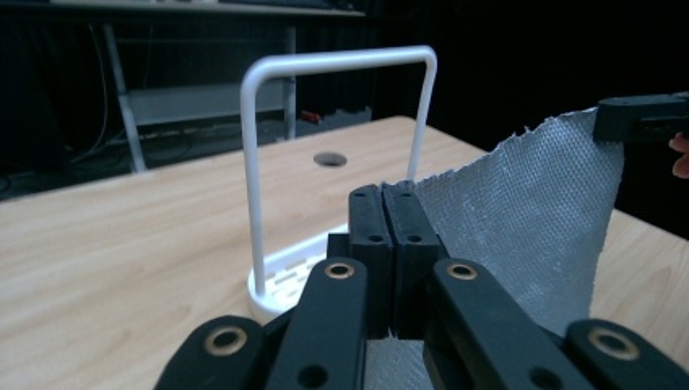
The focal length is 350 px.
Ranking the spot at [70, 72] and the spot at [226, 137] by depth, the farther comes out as the spot at [226, 137].
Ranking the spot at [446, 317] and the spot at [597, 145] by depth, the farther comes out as the spot at [597, 145].
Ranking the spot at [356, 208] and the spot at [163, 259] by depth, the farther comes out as the spot at [163, 259].
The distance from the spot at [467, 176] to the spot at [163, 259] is 10.9 inches.
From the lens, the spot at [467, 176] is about 7.3 inches away.
